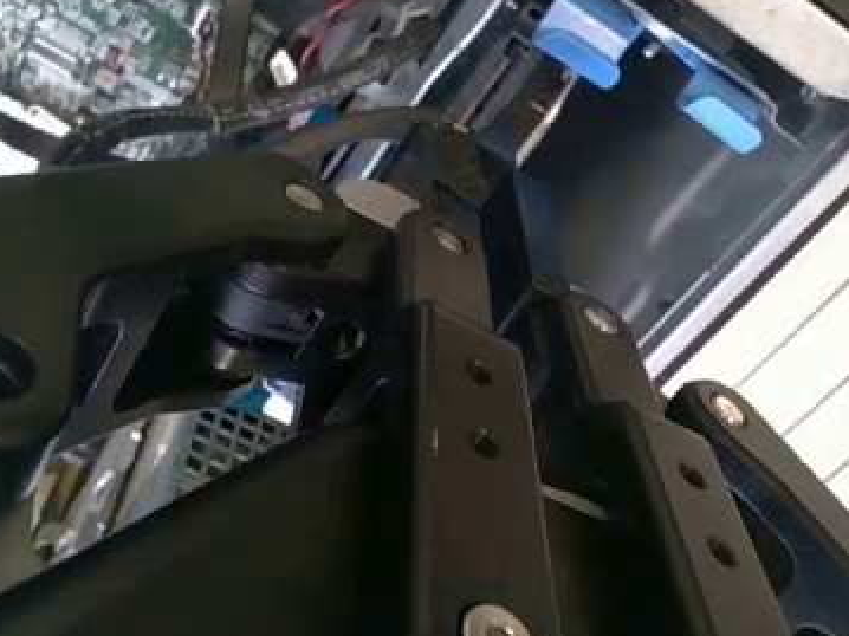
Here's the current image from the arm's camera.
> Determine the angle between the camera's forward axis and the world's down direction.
roughly 37 deg
